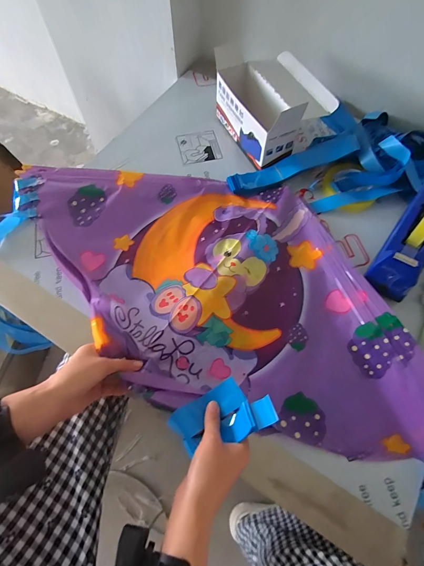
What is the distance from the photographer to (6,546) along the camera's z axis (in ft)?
1.09

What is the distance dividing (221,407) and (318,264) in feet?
0.99

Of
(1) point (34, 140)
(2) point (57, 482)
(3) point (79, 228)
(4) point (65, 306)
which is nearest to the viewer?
(2) point (57, 482)

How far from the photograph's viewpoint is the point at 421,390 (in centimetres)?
42.6

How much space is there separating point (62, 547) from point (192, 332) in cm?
30.2

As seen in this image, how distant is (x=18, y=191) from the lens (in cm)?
60.2

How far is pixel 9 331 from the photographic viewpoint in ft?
2.39

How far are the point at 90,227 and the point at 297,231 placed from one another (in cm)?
40.0

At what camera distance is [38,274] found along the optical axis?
21.28 inches

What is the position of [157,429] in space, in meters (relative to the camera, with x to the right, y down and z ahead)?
(-0.156, 0.415, 0.839)

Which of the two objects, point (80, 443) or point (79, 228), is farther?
point (79, 228)

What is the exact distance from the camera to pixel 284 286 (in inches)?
20.64

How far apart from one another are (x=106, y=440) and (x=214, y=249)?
353 millimetres

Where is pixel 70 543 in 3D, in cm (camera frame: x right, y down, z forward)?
(-17.0, 31.3, 35.6)

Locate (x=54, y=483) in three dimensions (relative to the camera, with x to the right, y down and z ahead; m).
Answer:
(-0.205, 0.262, 0.387)

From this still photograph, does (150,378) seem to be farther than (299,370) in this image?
No

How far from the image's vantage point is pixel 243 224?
568mm

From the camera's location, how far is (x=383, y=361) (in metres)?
0.46

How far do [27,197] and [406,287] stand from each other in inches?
28.27

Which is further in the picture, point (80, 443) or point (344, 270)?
point (344, 270)

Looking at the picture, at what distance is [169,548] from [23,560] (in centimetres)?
18.7

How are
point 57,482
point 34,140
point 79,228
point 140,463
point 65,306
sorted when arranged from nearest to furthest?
point 57,482, point 65,306, point 79,228, point 140,463, point 34,140

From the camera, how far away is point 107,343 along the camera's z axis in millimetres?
427
